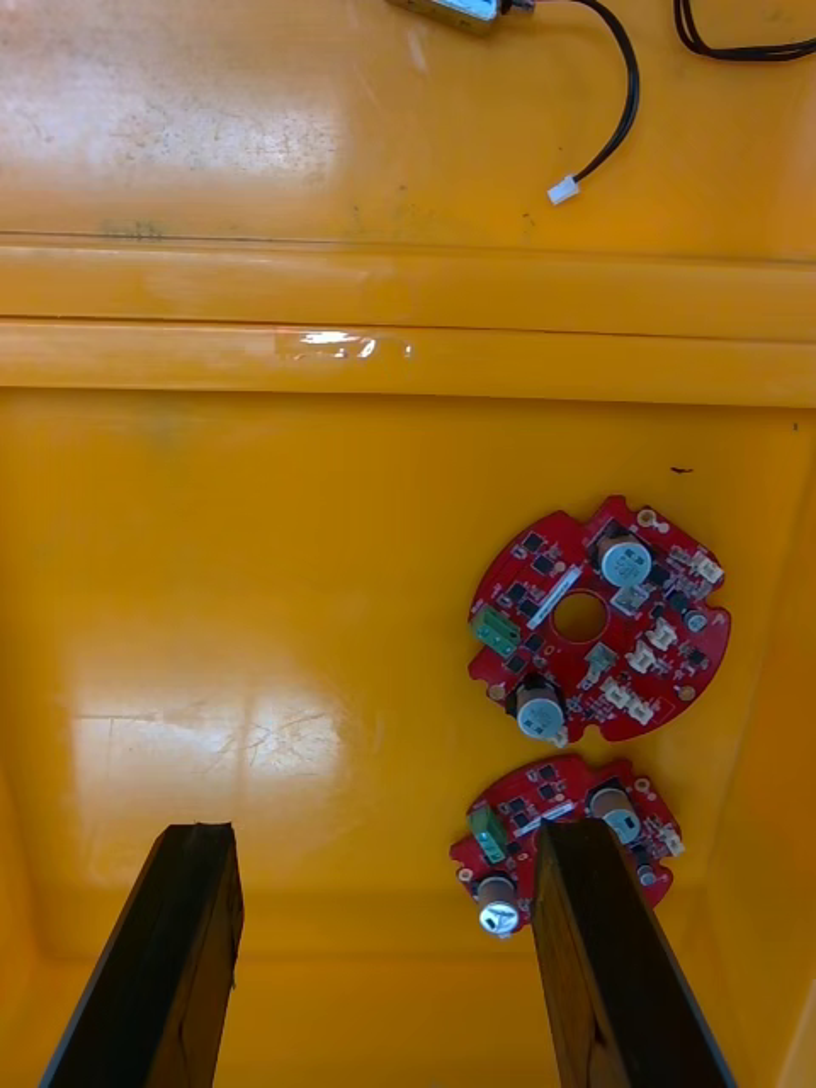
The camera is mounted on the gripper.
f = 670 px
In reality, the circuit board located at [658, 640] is 0.088 m wide.
